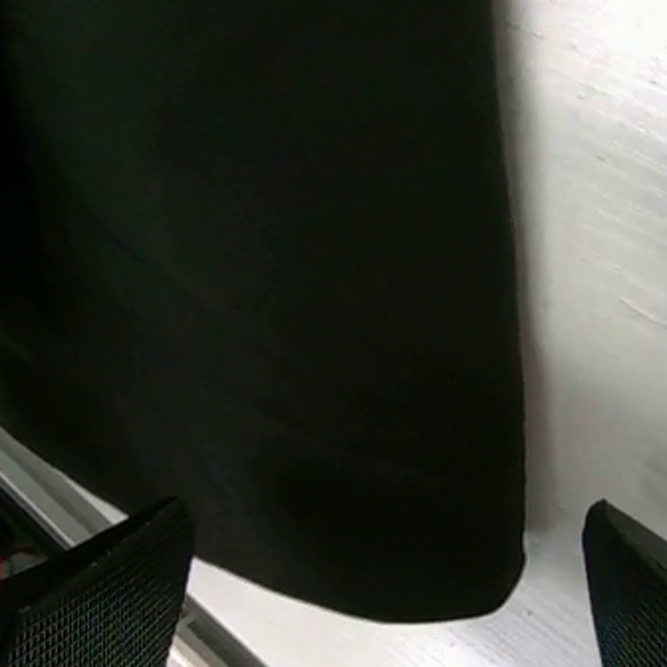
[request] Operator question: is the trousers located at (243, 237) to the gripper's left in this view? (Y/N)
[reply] Y
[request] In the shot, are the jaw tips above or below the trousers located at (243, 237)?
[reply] The jaw tips appear below the trousers located at (243, 237) in the shot.
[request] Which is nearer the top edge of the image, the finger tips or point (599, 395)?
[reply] Point (599, 395) is closer to the top edge than the finger tips.
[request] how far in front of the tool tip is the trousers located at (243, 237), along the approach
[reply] Around 5.7 centimeters forward.
